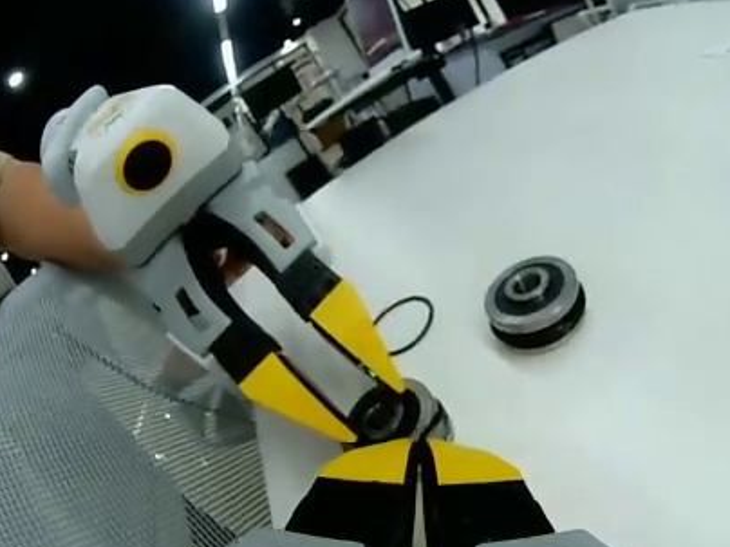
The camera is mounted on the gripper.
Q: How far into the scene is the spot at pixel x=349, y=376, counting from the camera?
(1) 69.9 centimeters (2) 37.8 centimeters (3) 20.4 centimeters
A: 3
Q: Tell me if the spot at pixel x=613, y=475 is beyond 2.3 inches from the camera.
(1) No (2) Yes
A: 2
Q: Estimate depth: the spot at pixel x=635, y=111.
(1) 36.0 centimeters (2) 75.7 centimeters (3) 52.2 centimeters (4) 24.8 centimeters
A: 4
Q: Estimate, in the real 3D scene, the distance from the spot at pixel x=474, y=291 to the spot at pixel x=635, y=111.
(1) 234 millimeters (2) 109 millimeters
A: 1
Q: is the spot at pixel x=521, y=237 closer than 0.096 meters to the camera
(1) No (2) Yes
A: 1
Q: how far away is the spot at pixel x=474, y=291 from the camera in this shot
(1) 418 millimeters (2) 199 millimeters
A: 2
